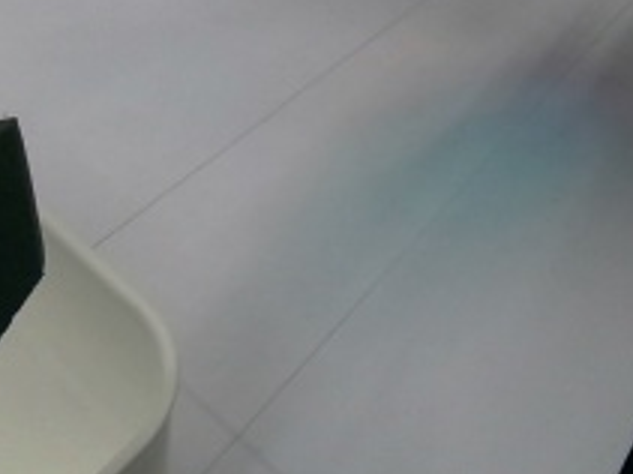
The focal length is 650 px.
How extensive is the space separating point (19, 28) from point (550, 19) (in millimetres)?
301

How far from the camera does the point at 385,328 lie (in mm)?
255

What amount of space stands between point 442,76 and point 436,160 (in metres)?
0.062

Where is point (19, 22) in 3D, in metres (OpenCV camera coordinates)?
(-0.151, -0.109, 0.324)

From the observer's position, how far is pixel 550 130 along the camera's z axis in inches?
13.07

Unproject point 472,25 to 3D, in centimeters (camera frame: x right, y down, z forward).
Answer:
(9.1, -12.4, 37.4)

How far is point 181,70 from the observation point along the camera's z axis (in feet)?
1.051

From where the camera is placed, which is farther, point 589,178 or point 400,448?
point 589,178

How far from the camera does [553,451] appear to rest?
236 millimetres

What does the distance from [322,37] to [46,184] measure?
16.4 centimetres

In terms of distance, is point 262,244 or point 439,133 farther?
point 439,133

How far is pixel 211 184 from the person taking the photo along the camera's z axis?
11.13 inches

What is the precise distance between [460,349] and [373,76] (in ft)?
0.505

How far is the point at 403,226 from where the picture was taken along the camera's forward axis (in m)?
0.284

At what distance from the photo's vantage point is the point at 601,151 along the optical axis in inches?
12.95

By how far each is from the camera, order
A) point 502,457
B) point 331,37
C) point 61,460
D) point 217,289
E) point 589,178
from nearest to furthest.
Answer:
point 61,460, point 502,457, point 217,289, point 589,178, point 331,37

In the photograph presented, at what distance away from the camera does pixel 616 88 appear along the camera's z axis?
0.360 metres

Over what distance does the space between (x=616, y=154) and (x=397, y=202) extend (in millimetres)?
126

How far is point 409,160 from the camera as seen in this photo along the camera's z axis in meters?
0.306

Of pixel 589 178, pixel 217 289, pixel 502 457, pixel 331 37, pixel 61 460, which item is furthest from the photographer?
pixel 331 37

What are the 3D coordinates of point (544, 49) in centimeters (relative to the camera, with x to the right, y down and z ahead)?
(13.2, -10.9, 37.1)

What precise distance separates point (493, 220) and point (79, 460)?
0.631 ft

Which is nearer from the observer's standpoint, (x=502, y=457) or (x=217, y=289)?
(x=502, y=457)
